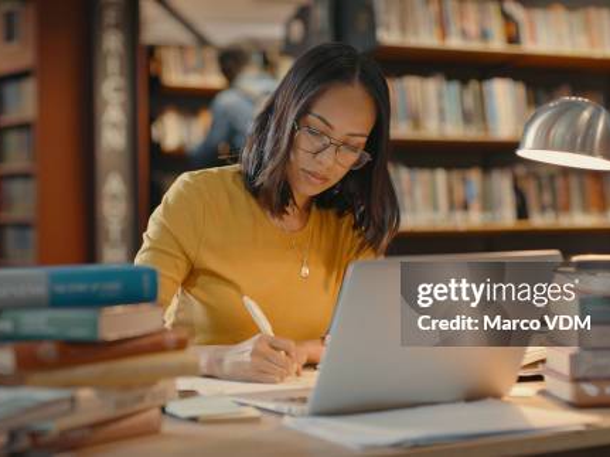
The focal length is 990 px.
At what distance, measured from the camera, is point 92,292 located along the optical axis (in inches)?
44.1

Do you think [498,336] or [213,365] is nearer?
[498,336]

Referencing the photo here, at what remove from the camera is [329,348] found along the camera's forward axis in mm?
1191

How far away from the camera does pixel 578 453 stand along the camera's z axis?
123 cm

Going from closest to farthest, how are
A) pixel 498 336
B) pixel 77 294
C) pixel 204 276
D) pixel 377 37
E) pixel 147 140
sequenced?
1. pixel 77 294
2. pixel 498 336
3. pixel 204 276
4. pixel 377 37
5. pixel 147 140

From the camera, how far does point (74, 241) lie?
5.48m

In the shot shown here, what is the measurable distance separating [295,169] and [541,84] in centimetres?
277

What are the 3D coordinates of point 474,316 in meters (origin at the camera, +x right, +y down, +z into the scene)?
(0.23, 0.12, 1.31)

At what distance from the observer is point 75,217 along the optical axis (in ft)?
18.0

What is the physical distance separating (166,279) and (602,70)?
326cm

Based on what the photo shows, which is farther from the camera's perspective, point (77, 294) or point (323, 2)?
point (323, 2)

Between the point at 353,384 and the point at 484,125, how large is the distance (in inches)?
120

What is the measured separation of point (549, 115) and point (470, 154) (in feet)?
9.36

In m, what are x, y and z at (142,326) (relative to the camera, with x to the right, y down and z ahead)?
(-0.19, 0.12, 1.18)

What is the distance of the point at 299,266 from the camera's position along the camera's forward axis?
2012mm

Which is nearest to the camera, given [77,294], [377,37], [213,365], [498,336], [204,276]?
[77,294]

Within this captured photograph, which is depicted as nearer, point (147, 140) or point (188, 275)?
point (188, 275)

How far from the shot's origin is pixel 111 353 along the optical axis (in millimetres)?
1134

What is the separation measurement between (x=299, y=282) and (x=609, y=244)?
2949 mm

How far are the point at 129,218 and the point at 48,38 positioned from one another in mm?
1078

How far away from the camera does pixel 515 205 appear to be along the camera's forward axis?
4.28m

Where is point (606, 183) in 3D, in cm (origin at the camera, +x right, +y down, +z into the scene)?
(135, -20, 440)

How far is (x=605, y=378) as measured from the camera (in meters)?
1.34
